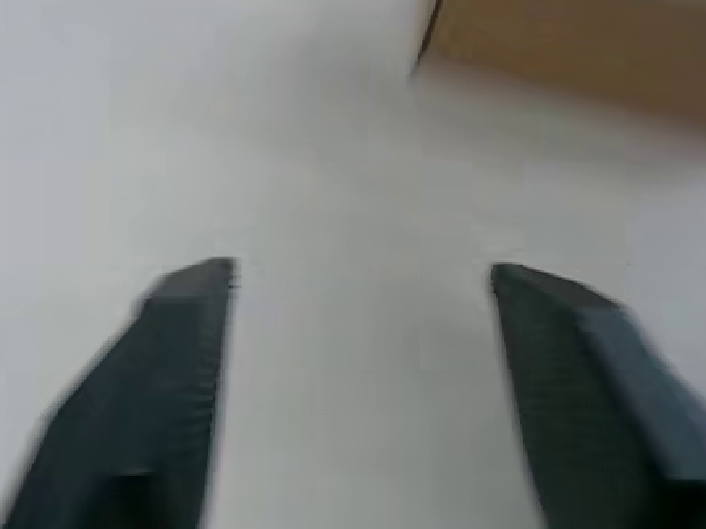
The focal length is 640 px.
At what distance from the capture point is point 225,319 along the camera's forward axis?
3.41 inches

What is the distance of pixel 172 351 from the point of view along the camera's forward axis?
0.235ft

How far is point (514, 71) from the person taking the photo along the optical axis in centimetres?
24.4

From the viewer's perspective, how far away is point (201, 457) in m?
0.075

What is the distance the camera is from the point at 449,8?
0.226 metres

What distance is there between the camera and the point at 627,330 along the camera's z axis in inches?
2.90

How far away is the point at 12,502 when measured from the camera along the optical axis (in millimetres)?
62

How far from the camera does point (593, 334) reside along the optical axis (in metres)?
0.072

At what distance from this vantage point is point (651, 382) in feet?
0.220
